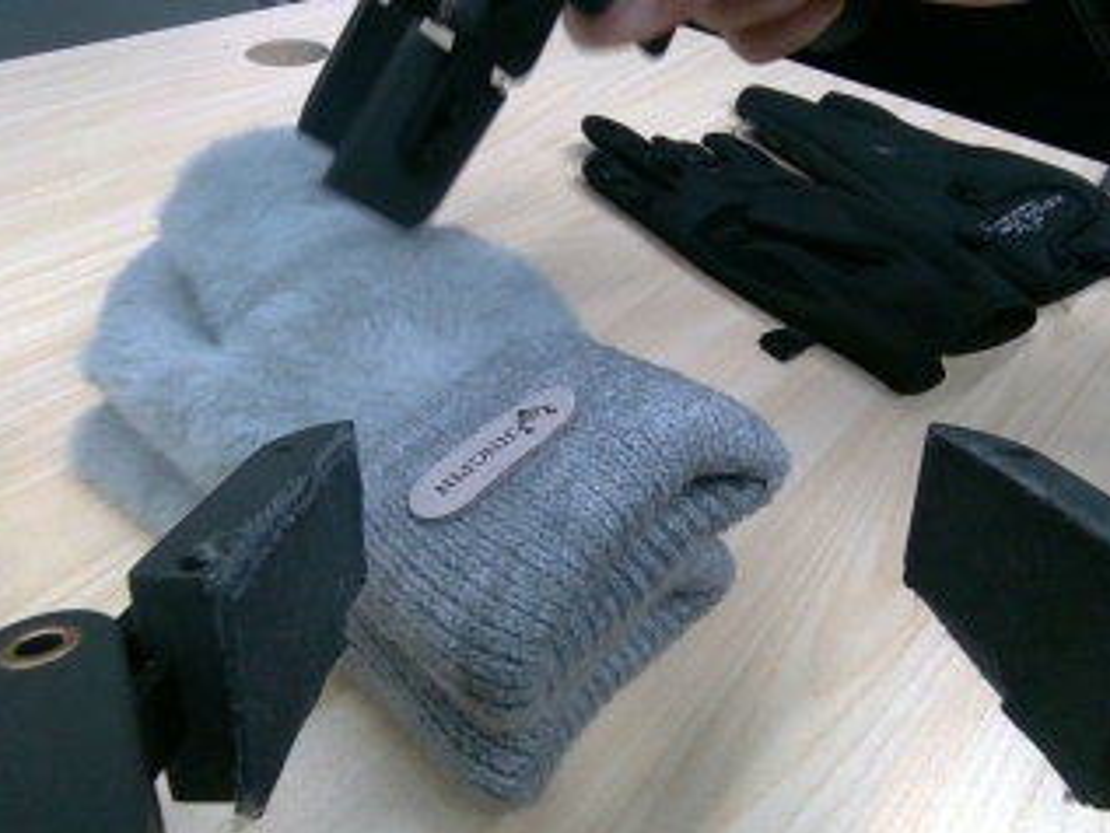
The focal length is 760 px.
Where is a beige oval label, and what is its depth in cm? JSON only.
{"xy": [491, 453], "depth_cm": 14.3}
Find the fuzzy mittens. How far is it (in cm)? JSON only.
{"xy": [351, 351], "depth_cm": 17.1}
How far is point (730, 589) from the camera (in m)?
0.187
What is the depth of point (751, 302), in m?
0.301
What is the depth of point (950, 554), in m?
0.091
